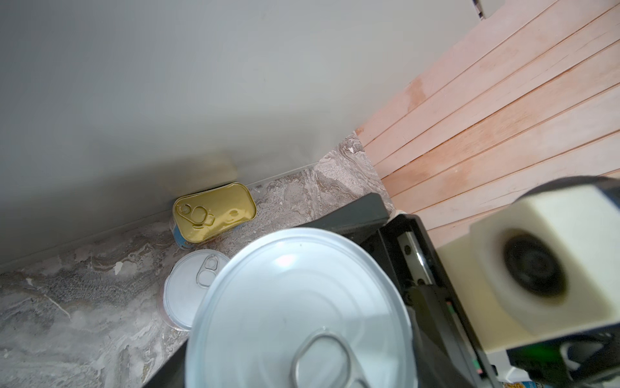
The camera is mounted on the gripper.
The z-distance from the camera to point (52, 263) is 211 millimetres.
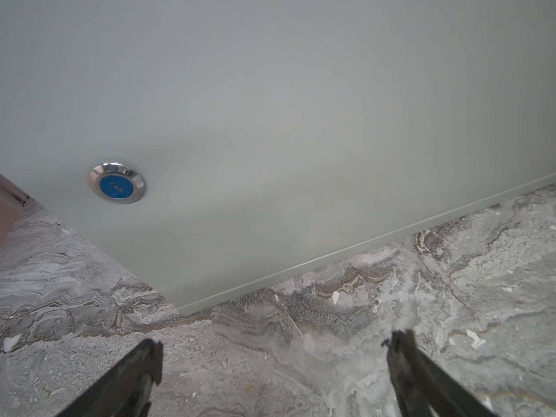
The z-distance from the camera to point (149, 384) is 82 millimetres.
